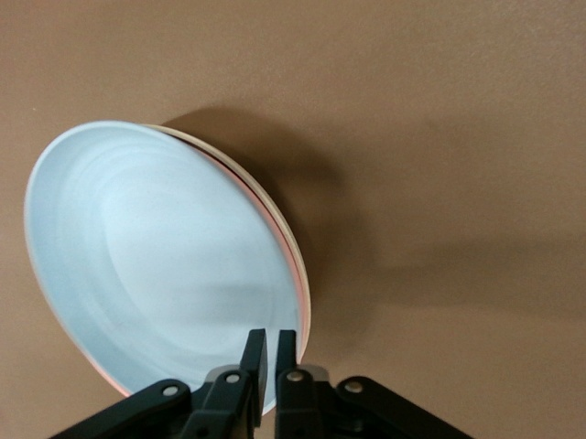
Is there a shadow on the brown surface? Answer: Yes, there is.
From this vantage point, how far off is the blue plate at <146, 266>? Answer: About 8.7 inches.
How far does the camera sit from the spot at pixel <260, 421>? Answer: About 5.2 inches.
How far is the spot at pixel <198, 301> from where the picture was taken? Answer: About 8.4 inches.
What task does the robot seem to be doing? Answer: It seems to be gripping or moving some plates by the rim.
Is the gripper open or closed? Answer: Nearly closed
